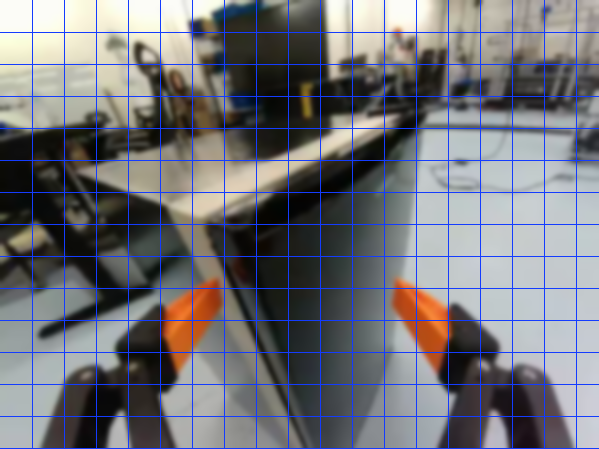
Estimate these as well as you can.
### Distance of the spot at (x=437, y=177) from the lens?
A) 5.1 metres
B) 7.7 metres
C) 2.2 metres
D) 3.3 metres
C

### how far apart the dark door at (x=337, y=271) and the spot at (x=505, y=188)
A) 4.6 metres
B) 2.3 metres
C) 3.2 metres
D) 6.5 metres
B

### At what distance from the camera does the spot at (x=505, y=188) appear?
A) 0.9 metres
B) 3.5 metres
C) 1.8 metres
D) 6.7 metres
C

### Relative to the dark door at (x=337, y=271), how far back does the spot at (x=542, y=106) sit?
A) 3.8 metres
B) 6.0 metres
A

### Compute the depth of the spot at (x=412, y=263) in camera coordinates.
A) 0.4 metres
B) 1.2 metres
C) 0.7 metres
B

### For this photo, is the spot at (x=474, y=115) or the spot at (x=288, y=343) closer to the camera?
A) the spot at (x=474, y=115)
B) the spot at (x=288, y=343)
B

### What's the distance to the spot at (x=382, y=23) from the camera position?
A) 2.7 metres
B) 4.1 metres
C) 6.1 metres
C

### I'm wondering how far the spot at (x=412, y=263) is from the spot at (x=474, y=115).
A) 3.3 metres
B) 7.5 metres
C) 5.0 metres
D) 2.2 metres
C

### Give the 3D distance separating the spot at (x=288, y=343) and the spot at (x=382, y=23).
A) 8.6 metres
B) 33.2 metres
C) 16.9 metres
A

